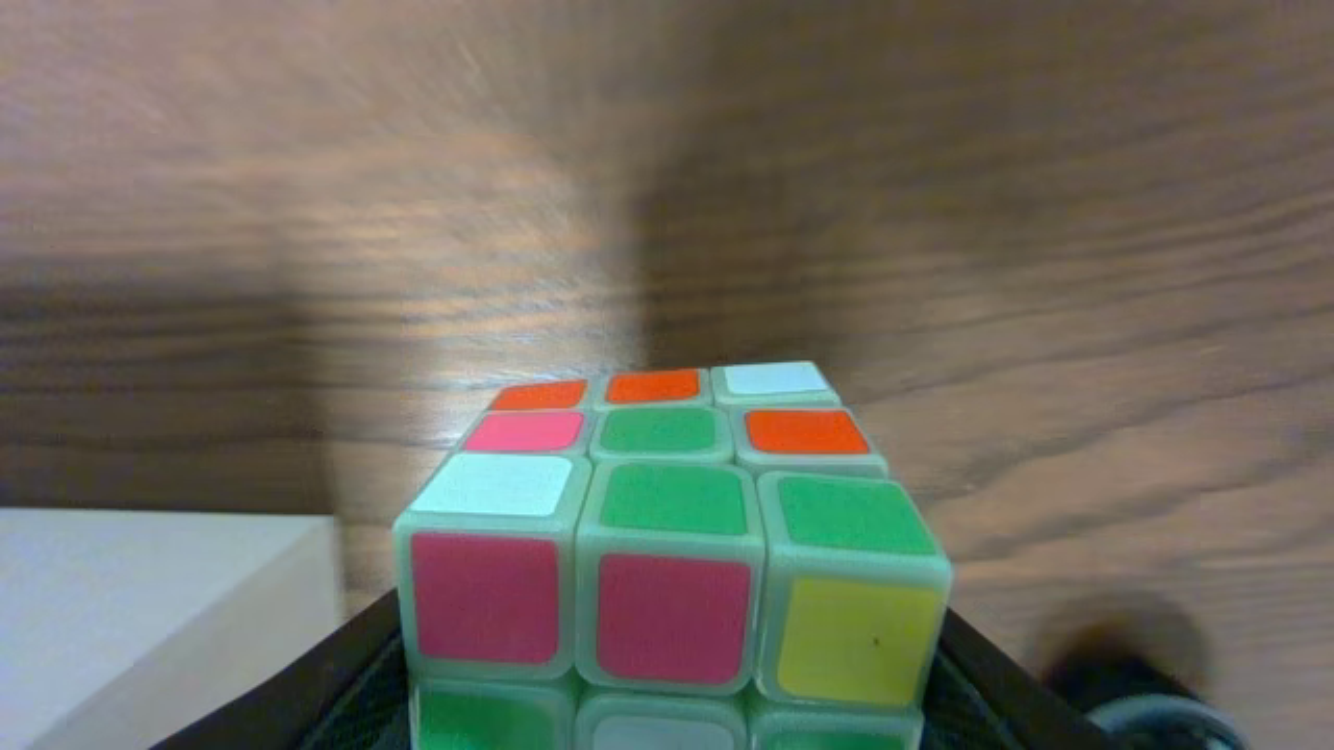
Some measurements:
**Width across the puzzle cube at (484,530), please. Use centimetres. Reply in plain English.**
About 2.0 centimetres.

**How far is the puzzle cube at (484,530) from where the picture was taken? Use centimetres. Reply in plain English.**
Estimated at 7.2 centimetres.

